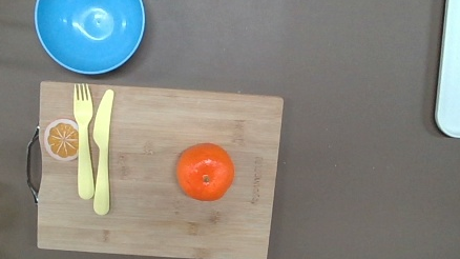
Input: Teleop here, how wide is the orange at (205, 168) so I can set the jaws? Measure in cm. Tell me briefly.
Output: Maybe 7.3 cm.
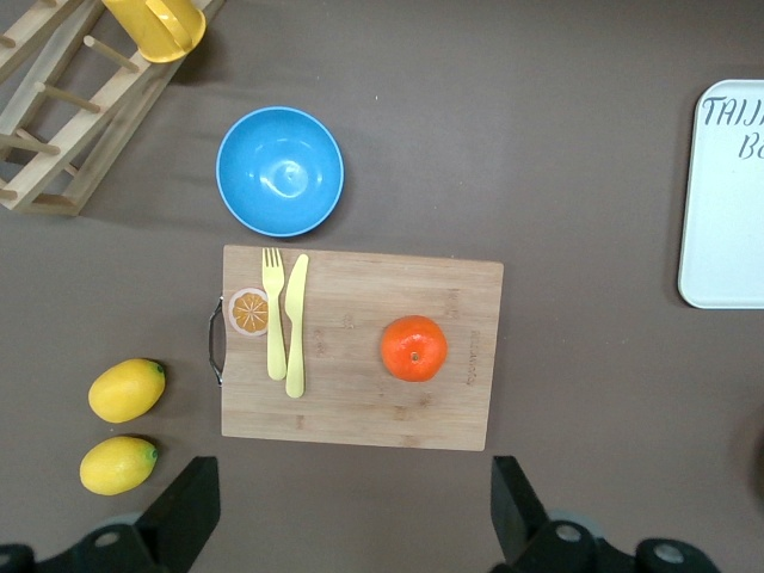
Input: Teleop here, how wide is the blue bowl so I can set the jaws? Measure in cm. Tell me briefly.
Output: Maybe 13.4 cm.
